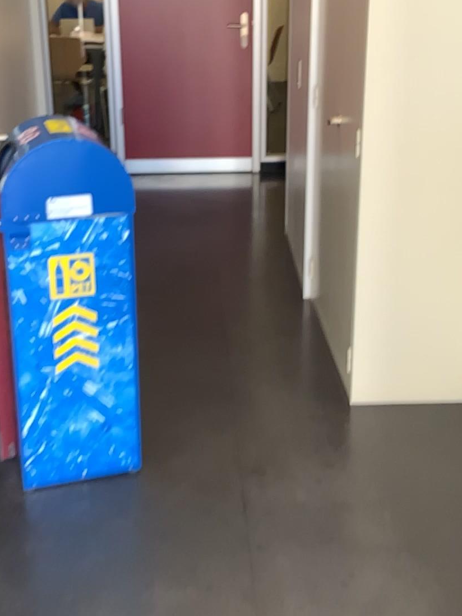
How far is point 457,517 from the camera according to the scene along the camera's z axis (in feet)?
8.86

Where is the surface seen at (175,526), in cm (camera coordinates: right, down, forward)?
(-16, 62, 265)

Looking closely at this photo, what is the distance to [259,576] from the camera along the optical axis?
2454mm

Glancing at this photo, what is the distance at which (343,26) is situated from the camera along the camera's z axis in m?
2.81

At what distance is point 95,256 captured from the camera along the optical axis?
8.39ft

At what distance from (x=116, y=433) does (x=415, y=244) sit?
1178 mm

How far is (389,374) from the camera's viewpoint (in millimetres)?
3252

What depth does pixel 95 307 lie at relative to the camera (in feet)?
8.60

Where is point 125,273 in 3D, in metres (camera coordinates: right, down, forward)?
(-0.31, -0.10, 2.63)

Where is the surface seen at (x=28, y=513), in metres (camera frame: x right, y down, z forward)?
(-0.60, 0.60, 2.71)

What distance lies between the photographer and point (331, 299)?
11.6ft

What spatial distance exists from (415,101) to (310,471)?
48.6 inches

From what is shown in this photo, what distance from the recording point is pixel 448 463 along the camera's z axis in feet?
9.74

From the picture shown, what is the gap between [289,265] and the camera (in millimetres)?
4698

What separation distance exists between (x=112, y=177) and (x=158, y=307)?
1711 mm
